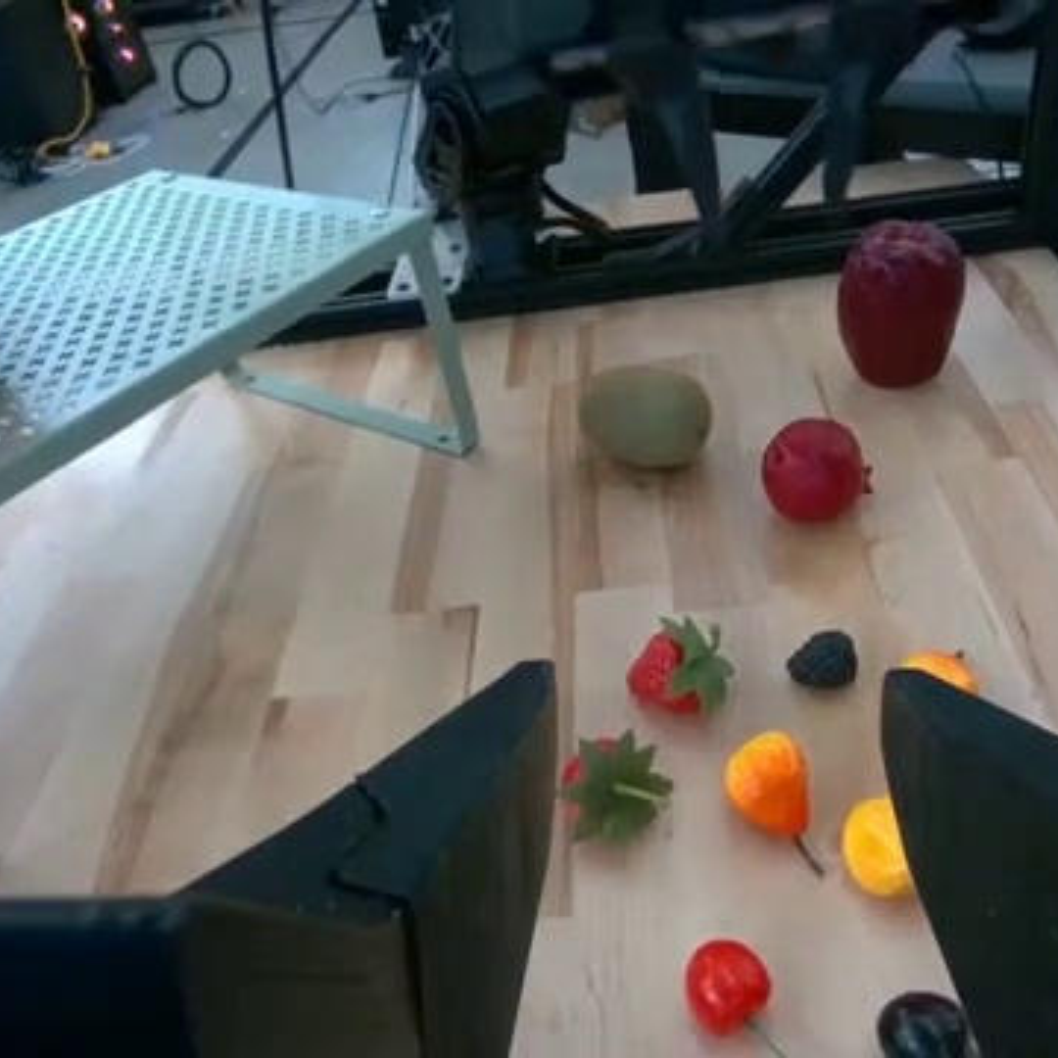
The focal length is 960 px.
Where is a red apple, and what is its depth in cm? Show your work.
Pixel: (903, 268)
Edges: (902, 221), (902, 386)
Size in the image = 386 - 221 = 165 px
True size: about 8.6 cm
Depth = focal length * true size / size in the image = 960 * 8.6 / 165 = 50.0 cm
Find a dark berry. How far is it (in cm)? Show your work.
Pixel: (824, 662)
Edges: (788, 665), (858, 655)
Size in the image = sqrt((858 - 788)^2 + (665 - 655)^2) = 71 px
True size: about 2.7 cm
Depth = focal length * true size / size in the image = 960 * 2.7 / 71 = 36.5 cm
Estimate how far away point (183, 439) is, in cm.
57.3
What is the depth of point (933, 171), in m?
0.738
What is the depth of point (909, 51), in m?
0.359
